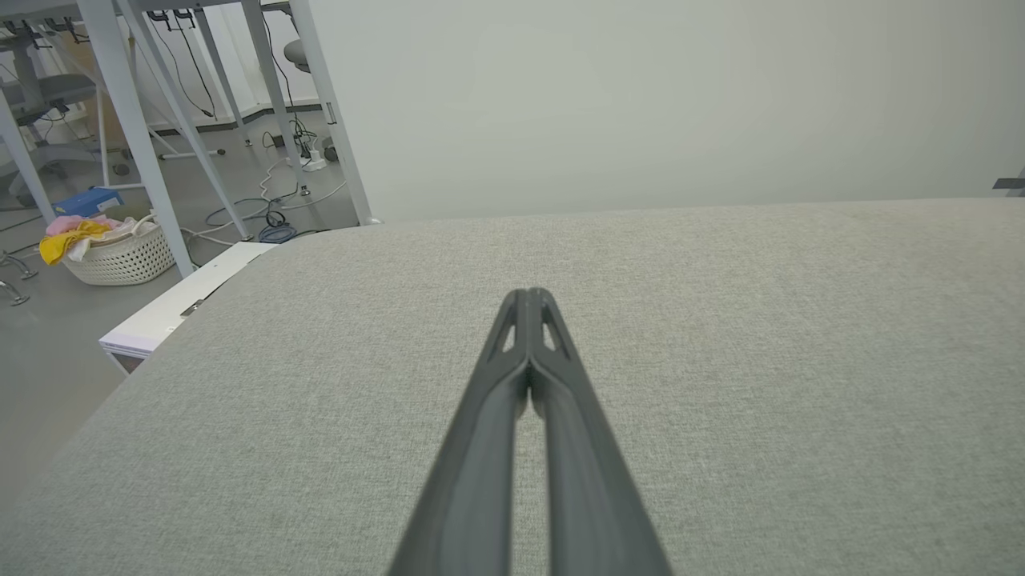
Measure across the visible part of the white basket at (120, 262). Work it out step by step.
True size: about 13.8 cm
Edges: (110, 242), (131, 284)
Apparent size = sqrt((131 - 110)^2 + (284 - 242)^2) = 47 px
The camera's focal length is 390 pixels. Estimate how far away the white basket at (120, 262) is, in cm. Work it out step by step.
Distance from the camera = focal length * true size / apparent size = 390 * 13.8 / 47 = 114.5 cm
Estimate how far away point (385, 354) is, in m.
0.291
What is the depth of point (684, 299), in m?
0.308
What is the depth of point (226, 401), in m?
0.274
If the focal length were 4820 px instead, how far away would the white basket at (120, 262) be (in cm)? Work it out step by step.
Distance from the camera = focal length * true size / apparent size = 4820 * 13.8 / 47 = 1415.2 cm
